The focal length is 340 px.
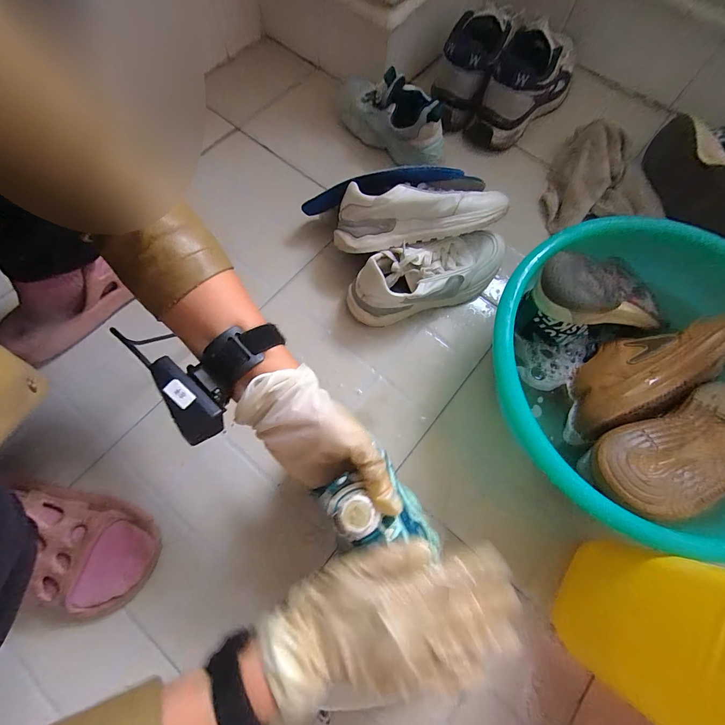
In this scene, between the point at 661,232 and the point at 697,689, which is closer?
the point at 697,689

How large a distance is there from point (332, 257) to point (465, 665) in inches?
19.94

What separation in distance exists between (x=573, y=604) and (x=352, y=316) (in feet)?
1.405

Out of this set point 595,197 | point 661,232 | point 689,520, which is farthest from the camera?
point 595,197

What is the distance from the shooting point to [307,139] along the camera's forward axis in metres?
0.638

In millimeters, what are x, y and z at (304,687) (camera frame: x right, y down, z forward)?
(-42, 232, 241)

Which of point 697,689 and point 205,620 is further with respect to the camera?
point 205,620

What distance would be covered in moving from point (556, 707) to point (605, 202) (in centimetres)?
67.5

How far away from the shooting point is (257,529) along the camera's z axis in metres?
0.414

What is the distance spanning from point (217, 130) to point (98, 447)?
1.923 ft

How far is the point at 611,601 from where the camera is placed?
1.063ft

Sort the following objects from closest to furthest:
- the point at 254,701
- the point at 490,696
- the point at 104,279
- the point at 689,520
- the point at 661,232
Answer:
1. the point at 254,701
2. the point at 689,520
3. the point at 490,696
4. the point at 661,232
5. the point at 104,279

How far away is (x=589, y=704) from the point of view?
0.360m

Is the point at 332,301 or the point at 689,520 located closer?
the point at 689,520

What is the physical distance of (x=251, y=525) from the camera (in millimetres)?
417

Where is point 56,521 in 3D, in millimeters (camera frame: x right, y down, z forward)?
(-329, 170, 363)

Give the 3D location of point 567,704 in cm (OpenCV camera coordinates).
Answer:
(22.1, 36.8, 36.4)

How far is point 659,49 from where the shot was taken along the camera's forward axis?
0.606 metres

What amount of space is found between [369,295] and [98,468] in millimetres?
410

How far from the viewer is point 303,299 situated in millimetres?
524

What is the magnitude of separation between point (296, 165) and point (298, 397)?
0.522 meters

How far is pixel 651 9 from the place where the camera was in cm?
55.6

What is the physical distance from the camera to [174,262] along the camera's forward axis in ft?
0.836
